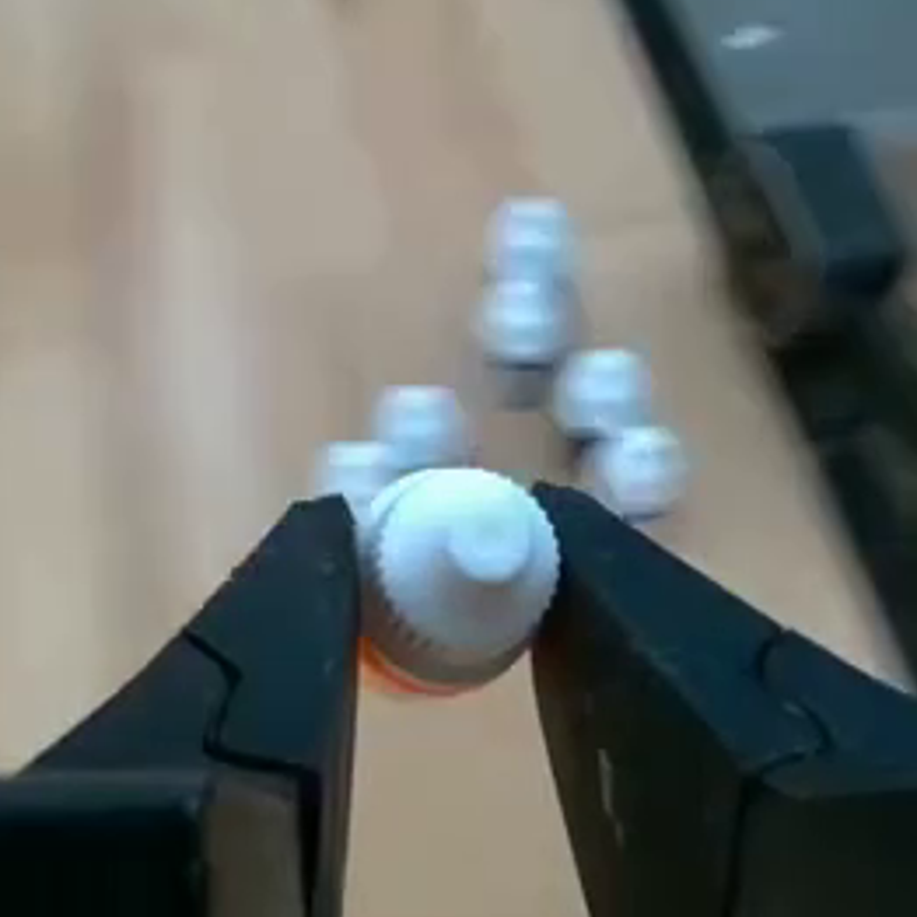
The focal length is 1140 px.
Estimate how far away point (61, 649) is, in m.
0.292
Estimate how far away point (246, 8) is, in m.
0.398
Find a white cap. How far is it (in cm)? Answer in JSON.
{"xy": [460, 582], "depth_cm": 8.3}
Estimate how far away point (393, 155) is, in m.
0.358
